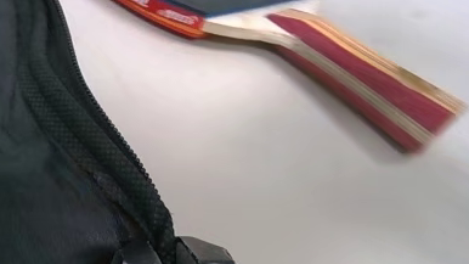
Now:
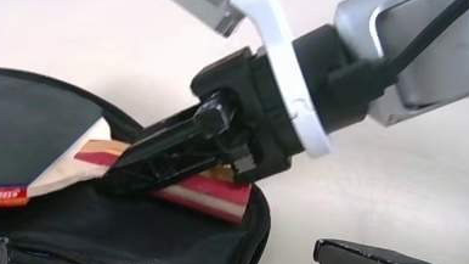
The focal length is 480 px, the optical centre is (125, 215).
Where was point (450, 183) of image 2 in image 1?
out of view
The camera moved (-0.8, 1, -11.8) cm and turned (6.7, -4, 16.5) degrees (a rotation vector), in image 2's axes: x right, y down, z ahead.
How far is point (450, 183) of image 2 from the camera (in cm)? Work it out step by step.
In image 1: out of view, so can't triangulate
Depth ≈ 31.4 cm
